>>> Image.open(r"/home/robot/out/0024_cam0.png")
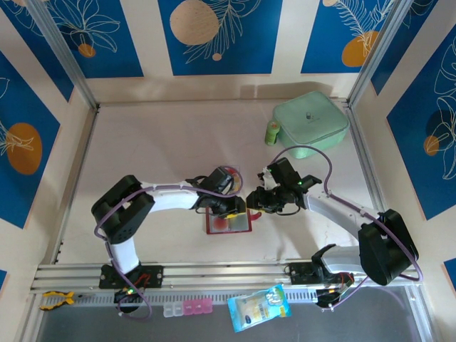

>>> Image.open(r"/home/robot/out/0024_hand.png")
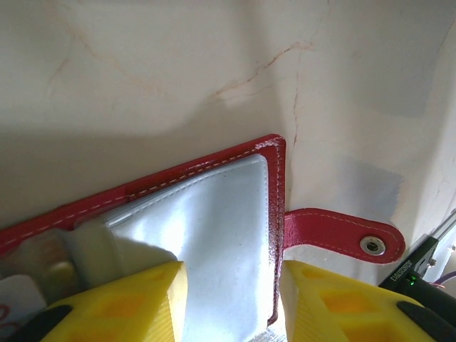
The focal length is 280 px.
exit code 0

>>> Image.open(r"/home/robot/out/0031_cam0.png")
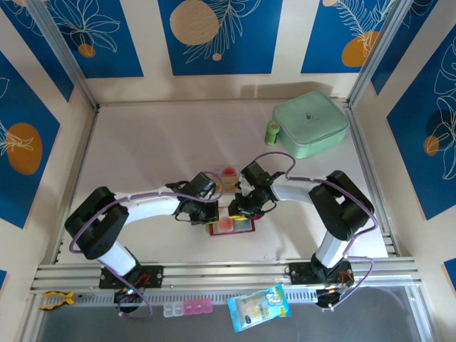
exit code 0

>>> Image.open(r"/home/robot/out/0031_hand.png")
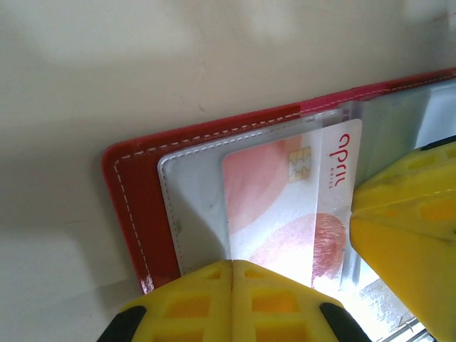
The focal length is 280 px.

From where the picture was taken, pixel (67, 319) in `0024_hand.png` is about 6.0 centimeters away.
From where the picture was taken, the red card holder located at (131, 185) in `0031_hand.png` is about 7.2 centimeters away.
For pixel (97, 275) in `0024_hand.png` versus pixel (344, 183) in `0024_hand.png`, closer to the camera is pixel (97, 275) in `0024_hand.png`.
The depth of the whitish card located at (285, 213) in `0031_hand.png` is 10.0 centimeters.
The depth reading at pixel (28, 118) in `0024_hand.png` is 5.6 centimeters.
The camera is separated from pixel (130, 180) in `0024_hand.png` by 7.5 centimeters.
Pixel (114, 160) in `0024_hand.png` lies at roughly 7.0 centimeters from the camera.
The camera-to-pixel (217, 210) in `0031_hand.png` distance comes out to 8.6 centimeters.
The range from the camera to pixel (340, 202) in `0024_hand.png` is 15.8 centimeters.
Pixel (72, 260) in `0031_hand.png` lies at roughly 7.6 centimeters from the camera.
